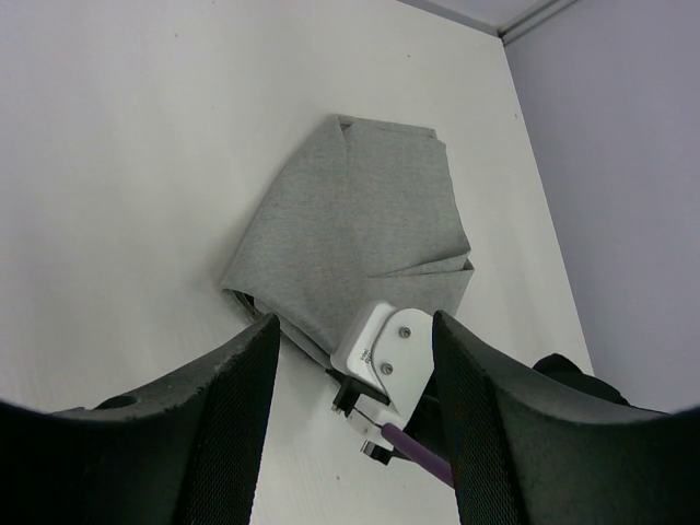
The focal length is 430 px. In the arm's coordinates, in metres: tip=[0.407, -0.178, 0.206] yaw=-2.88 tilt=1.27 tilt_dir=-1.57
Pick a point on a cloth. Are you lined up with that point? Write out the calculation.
Cloth: at (356, 226)
Going straight down, the gripper lands at: (172, 356)
Gap right in the picture ≈ 0.161 m
Gap up in the picture ≈ 0.137 m
Picture right, in the arm's axes = (cos(yaw), sin(yaw)) = (cos(-2.88), sin(-2.88)) = (-0.966, -0.259)
Picture up, in the arm's axes = (-sin(yaw), cos(yaw)) = (0.259, -0.966)
Move = gap right · picture right + gap up · picture up = 0.161 · (-0.966, -0.259) + 0.137 · (0.259, -0.966) = (-0.120, -0.174) m
Target = tip + move = (0.407, -0.178) + (-0.120, -0.174) = (0.287, -0.352) m
Length of the move = √((-0.120)² + (-0.174)²) = 0.211 m
Lined up (within 0.02 m)? 0.211 ≥ 0.02, so no
